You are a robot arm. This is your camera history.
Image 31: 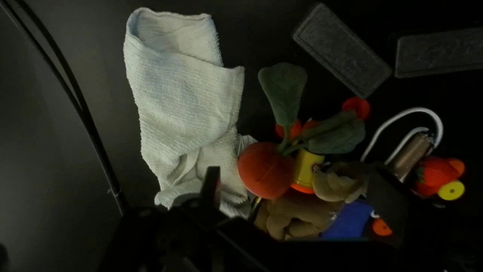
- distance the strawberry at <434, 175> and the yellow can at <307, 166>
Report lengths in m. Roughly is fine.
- 0.19 m
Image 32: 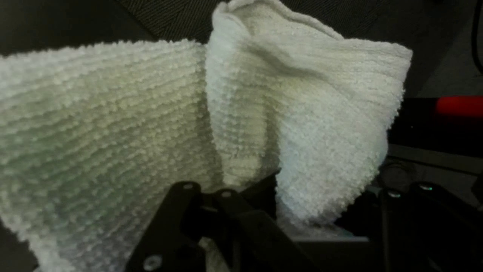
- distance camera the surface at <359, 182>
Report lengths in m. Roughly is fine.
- 0.12 m
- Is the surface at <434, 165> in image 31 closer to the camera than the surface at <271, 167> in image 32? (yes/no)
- no
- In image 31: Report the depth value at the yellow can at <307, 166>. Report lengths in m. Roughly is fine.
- 0.38 m
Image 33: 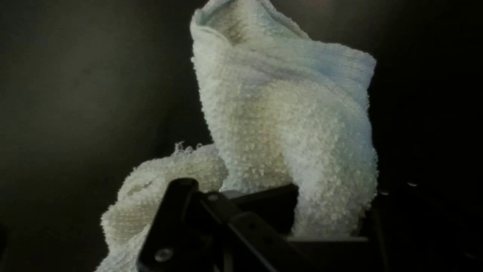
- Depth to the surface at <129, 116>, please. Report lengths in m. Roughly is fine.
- 0.19 m
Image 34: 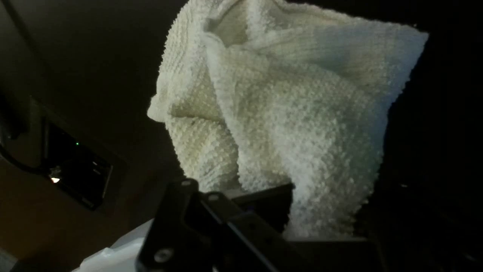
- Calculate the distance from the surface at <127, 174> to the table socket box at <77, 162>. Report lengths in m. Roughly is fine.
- 0.09 m
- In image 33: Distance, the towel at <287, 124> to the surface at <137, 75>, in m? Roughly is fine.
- 0.11 m
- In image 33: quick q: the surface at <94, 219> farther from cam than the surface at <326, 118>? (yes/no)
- yes
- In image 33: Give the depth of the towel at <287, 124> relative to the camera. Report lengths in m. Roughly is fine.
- 0.13 m
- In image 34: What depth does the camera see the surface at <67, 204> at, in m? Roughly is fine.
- 0.50 m
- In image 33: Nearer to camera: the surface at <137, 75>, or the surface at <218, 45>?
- the surface at <218, 45>
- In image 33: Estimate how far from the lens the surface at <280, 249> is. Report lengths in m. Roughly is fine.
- 0.08 m
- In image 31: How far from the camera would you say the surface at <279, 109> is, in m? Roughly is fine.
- 0.35 m
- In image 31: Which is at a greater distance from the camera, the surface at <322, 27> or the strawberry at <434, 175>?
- the strawberry at <434, 175>
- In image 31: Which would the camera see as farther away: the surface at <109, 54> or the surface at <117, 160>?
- the surface at <117, 160>
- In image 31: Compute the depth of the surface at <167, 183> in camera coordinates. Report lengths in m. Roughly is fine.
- 0.41 m
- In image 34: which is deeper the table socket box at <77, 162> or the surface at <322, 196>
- the table socket box at <77, 162>
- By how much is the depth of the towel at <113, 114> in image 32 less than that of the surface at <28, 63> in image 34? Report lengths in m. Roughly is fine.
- 0.20 m
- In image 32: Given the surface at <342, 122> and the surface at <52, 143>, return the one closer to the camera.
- the surface at <52, 143>
